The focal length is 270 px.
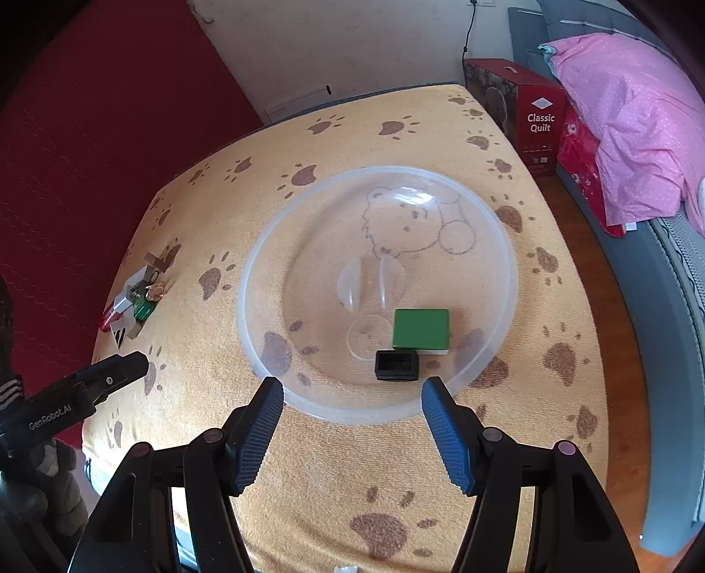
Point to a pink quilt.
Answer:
(639, 132)

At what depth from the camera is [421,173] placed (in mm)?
221

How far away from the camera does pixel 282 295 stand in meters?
0.252

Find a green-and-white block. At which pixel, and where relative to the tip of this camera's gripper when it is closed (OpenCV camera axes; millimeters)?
[421, 330], offset (44, -23, 51)

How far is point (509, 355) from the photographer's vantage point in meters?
0.172

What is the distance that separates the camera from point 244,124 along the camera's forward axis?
1105 mm

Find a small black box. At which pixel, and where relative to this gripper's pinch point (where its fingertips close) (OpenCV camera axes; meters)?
[396, 365], offset (0.027, 0.000, 0.046)

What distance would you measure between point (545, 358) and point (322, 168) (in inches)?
12.72

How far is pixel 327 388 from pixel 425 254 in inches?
5.38

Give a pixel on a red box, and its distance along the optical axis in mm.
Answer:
(533,128), 779 mm

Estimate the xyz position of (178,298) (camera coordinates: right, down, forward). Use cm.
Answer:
(-23.5, -1.6, 30.9)

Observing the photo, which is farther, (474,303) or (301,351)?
(301,351)

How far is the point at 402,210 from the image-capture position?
24.9 centimetres

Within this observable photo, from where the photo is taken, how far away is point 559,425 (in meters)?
0.139

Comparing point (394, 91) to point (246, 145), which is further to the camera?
point (246, 145)

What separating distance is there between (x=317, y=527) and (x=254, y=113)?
1767mm

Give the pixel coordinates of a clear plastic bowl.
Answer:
(260,273)

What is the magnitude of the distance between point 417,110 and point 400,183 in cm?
19.8

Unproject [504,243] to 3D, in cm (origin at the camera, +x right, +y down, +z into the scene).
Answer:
(10.7, -4.8, 16.9)

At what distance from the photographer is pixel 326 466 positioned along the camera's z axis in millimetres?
179

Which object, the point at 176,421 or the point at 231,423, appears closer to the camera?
the point at 231,423

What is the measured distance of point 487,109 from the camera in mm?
925
